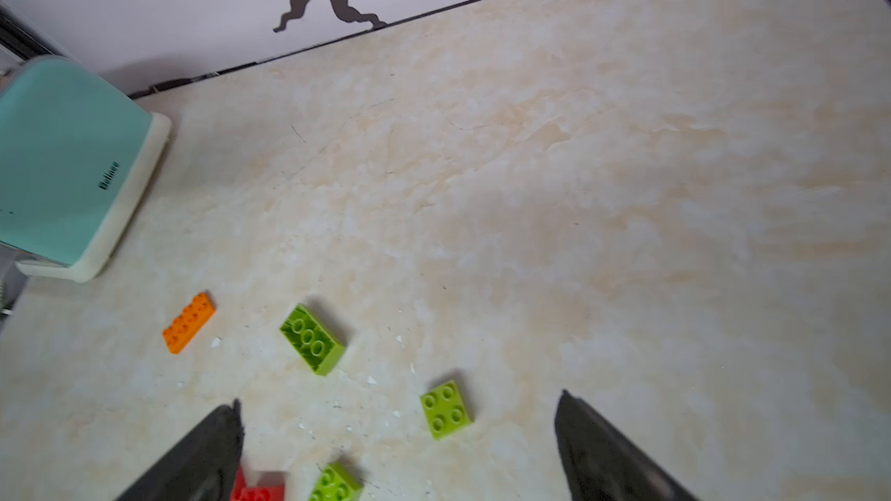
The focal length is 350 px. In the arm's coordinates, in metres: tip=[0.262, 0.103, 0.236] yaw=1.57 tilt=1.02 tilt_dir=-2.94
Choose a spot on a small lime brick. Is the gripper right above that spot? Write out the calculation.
Small lime brick: pixel (443, 406)
Going straight down, the gripper lands at: (487, 435)
Gap right in the image ≈ -0.031 m
Gap up in the image ≈ 0.019 m
Image right, in the arm's axes = (cos(yaw), sin(yaw)) = (cos(1.57), sin(1.57)) = (0.001, 1.000)
Image up, in the arm's axes = (-sin(yaw), cos(yaw)) = (-1.000, 0.001)
Move = gap right × image right + gap up × image up = -0.031 × (0.001, 1.000) + 0.019 × (-1.000, 0.001) = (-0.019, -0.031) m
Goal = tip + move = (0.262, 0.103) + (-0.019, -0.031) = (0.243, 0.072) m
Length of the move = √((-0.019)² + (-0.031)²) = 0.036 m
Lined up (within 0.02 m)? 0.036 ≥ 0.02, so no
